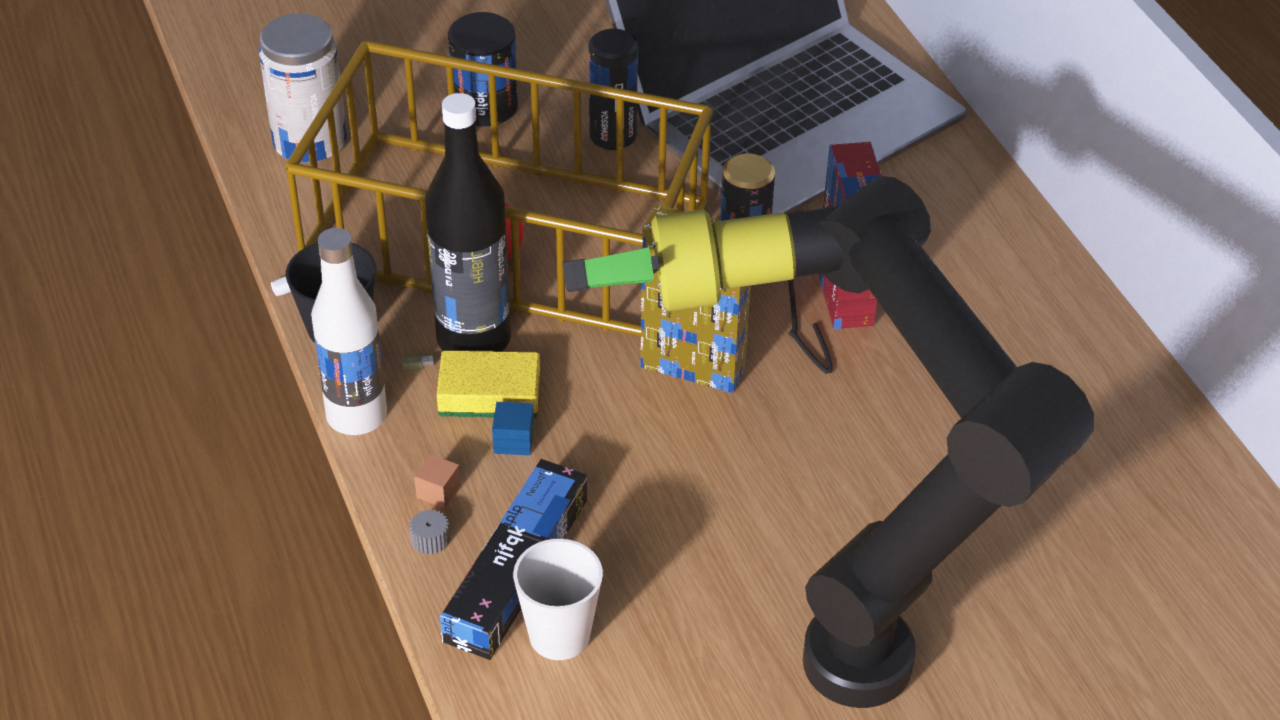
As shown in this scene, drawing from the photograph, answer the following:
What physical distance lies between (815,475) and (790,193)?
1.290 feet

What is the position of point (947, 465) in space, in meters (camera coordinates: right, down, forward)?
(0.231, 0.079, 1.568)

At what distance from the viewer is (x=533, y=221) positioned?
205.0cm

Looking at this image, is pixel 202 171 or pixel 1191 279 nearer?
pixel 1191 279

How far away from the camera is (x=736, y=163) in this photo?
83.19 inches

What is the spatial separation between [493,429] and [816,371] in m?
0.339

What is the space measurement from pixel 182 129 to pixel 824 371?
187.8 centimetres

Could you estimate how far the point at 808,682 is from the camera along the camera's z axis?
1835 mm

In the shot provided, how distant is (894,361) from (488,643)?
0.539m

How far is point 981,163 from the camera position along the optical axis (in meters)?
2.323

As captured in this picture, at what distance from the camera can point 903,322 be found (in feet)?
5.503

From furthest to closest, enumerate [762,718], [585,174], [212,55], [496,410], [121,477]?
[121,477]
[212,55]
[585,174]
[496,410]
[762,718]

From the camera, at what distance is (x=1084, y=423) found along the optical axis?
1508 mm

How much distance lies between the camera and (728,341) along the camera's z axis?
2026mm

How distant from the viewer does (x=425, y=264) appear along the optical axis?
2.142m

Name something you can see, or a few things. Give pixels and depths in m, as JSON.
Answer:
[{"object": "box", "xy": [493, 569], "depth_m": 1.868}, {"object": "gear", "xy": [429, 532], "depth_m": 1.919}]

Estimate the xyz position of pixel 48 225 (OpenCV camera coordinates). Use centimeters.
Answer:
(-98.1, -22.3, 346.5)

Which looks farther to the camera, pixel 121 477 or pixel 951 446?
pixel 121 477
